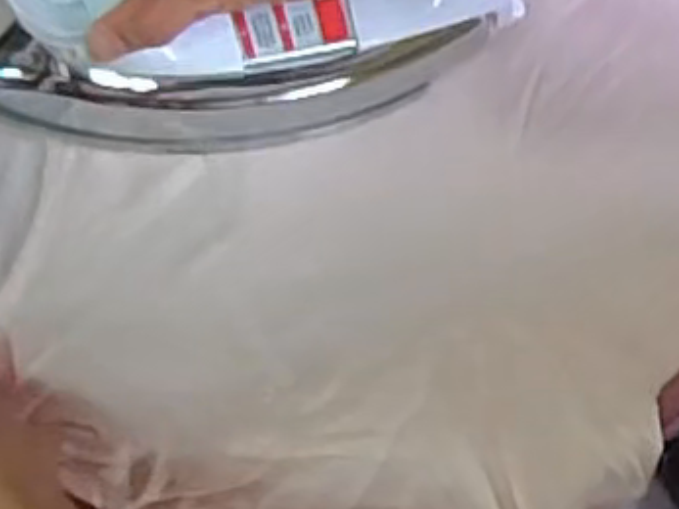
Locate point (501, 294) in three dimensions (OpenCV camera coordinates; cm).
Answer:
(7.3, 1.8, 54.7)

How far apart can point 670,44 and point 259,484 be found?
27.8 centimetres

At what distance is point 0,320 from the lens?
0.533 m

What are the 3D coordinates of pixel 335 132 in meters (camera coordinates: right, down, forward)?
(-0.002, -0.055, 0.562)

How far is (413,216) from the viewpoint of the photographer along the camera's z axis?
0.557 metres

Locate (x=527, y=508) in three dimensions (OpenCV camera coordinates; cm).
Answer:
(8.2, 11.1, 52.7)

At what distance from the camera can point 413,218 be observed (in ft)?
1.827

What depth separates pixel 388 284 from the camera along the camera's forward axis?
1.802 feet

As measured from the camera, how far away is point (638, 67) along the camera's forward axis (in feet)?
1.880

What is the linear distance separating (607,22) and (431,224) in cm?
12.6

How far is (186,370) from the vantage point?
53.7cm

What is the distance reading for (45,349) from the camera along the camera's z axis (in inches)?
20.91

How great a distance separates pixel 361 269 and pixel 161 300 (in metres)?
0.090

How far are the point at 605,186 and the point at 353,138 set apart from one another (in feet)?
0.388

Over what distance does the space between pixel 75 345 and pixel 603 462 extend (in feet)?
0.782

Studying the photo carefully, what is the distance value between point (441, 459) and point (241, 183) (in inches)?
6.02

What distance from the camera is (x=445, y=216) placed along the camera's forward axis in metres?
0.557

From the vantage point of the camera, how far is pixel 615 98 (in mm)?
572
